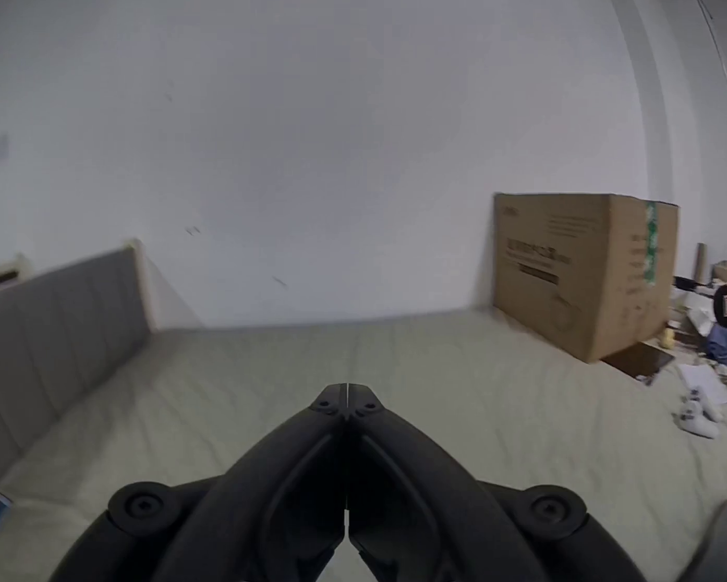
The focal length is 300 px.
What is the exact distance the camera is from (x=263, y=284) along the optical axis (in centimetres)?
112.4

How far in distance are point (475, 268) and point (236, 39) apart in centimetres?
141.2

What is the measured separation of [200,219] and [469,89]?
1243 mm

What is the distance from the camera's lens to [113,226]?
3.082 ft

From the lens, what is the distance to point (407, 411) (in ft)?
2.095

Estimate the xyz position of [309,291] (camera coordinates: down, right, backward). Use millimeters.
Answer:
(3, -215, -1161)

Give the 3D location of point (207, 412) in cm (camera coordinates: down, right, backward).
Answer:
(29.9, -36.3, -60.8)

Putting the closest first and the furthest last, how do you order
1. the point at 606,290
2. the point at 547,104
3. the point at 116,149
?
1. the point at 606,290
2. the point at 116,149
3. the point at 547,104

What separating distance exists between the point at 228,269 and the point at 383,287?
626mm

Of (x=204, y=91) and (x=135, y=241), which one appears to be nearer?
(x=204, y=91)

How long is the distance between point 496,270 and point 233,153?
1.206 m

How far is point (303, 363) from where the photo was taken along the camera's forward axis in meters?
0.858

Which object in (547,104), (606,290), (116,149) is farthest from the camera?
(547,104)

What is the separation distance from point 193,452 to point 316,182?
947 millimetres

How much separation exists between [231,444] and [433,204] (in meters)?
1.065

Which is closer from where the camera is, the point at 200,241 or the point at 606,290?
the point at 606,290

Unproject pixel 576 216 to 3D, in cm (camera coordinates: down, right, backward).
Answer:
(-20.8, 65.5, -73.8)

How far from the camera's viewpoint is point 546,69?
3.357 feet

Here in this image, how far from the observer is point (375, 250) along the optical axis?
115.9 cm

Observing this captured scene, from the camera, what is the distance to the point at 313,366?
0.838m

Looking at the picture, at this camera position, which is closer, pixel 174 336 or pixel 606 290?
pixel 606 290

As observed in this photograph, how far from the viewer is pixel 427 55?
37.35 inches

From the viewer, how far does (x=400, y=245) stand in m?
1.171
